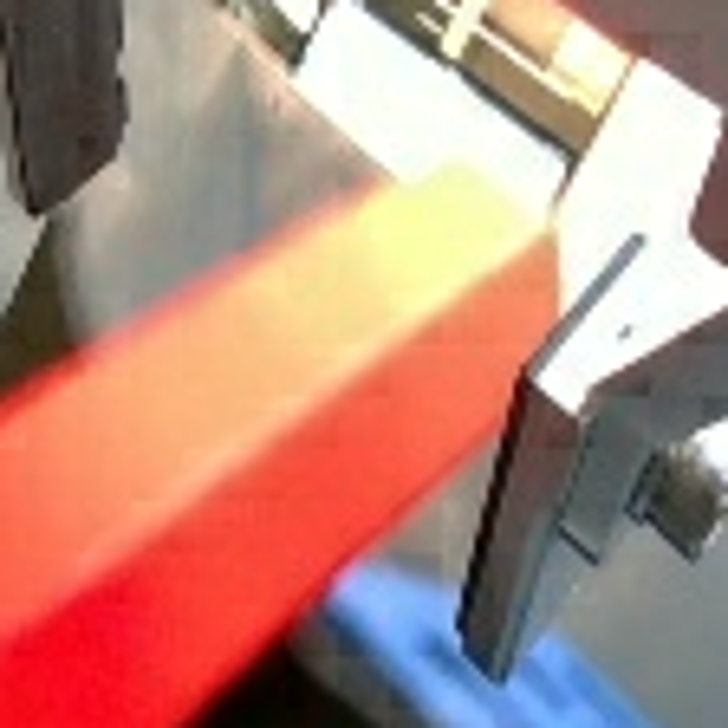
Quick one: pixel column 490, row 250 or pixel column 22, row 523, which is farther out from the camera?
Pixel column 490, row 250
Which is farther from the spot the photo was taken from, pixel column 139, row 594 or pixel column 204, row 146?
Pixel column 204, row 146
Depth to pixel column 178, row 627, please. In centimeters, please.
11.9 centimeters
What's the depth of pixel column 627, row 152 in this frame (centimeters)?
68.0 centimeters
